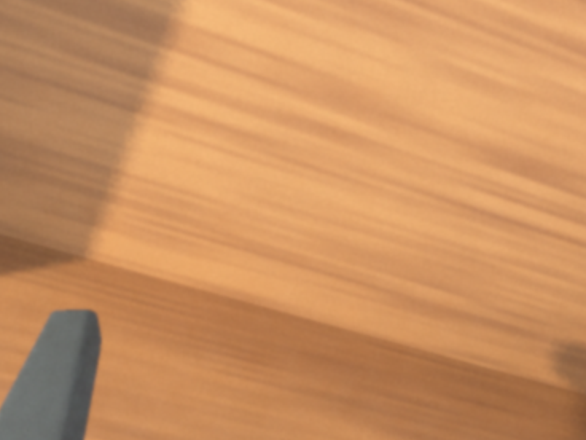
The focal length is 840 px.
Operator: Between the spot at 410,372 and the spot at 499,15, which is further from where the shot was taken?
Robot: spot at 410,372
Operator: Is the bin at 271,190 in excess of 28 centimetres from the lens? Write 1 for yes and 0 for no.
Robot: 0
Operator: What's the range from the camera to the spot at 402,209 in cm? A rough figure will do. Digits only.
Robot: 22
